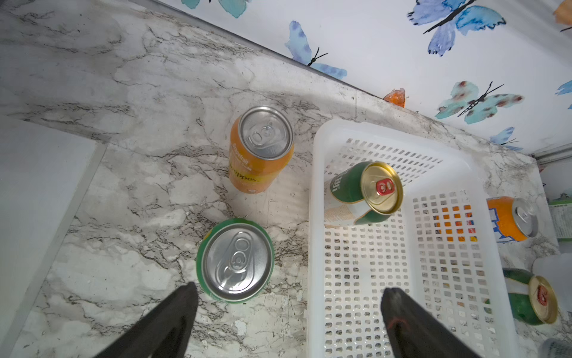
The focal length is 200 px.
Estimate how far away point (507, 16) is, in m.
0.291
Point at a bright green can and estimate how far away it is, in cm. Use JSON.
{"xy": [235, 256], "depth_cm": 15.8}
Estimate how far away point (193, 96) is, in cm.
29.7
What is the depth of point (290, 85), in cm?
35.7
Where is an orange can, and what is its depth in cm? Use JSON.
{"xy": [261, 152], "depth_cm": 18.4}
